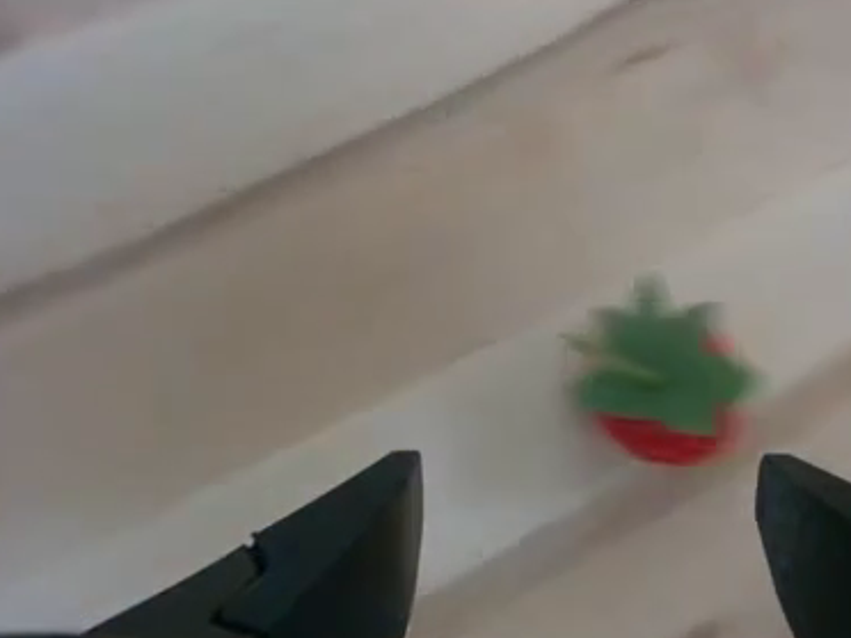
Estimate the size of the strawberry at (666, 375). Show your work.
True span ≈ 3.2 cm
Endpoints: (602, 432), (716, 333)
Span in pixels = √((716 - 602)² + (432 - 333)²) = 151 px
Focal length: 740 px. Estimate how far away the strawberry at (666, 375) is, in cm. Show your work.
Distance = focal length × true span / span in pixels = 740 × 3.2 / 151 = 15.7 cm
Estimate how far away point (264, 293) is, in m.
0.150
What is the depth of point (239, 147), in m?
0.146
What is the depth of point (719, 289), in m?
0.181
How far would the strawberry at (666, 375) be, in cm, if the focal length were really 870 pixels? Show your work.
Distance = focal length × true span / span in pixels = 870 × 3.2 / 151 = 18.4 cm
